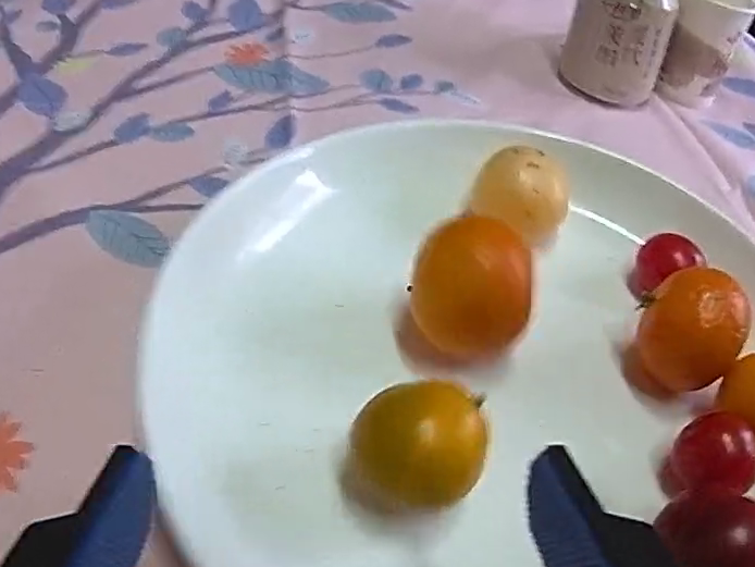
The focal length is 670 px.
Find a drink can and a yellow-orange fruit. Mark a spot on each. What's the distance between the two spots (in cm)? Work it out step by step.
Drink can: pixel (619, 40), depth ~ 36.1 cm
Yellow-orange fruit: pixel (418, 444), depth ~ 17.2 cm
Offset in the image plane ~ 24.4 cm
Depth offset = 36.1 - 17.2 = 18.9 cm
Total distance = sqrt(offset in the image plane**2 + depth offset**2) = sqrt(24.4**2 + 18.9**2) = 30.9 cm
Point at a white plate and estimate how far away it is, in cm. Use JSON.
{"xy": [262, 358], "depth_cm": 21.9}
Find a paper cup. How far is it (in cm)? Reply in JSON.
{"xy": [704, 34], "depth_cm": 36.6}
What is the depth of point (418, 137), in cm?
28.2
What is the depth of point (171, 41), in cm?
39.5
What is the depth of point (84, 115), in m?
0.333
